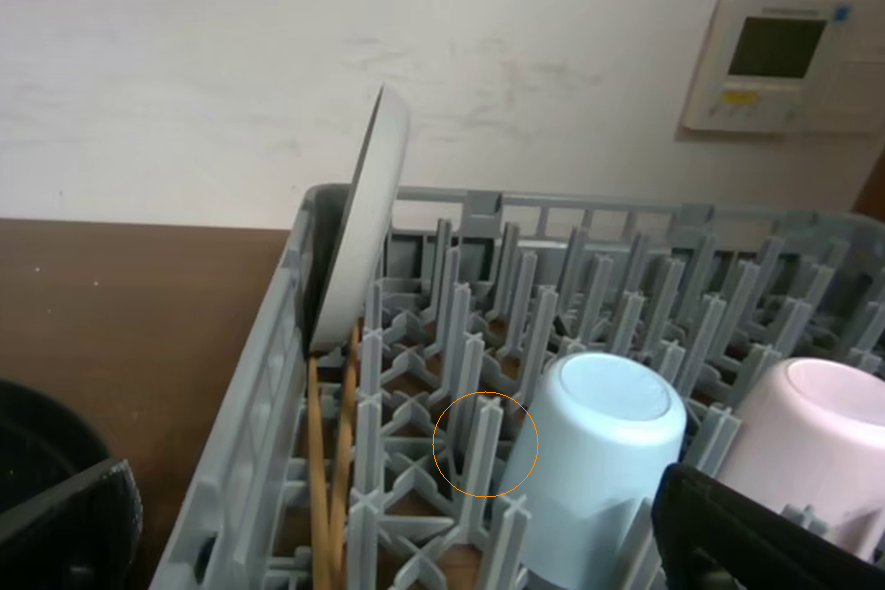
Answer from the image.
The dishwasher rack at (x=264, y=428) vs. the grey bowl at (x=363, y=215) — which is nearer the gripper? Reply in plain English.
The dishwasher rack.
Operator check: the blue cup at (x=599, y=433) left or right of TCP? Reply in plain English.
I'm going with right.
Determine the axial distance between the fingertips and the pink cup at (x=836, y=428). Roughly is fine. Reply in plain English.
The pink cup at (x=836, y=428): 100 mm.
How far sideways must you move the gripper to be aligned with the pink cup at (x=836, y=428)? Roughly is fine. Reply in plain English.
181 mm to the right.
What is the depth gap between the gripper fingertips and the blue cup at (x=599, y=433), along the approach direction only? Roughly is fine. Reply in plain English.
I'd say 91 mm.
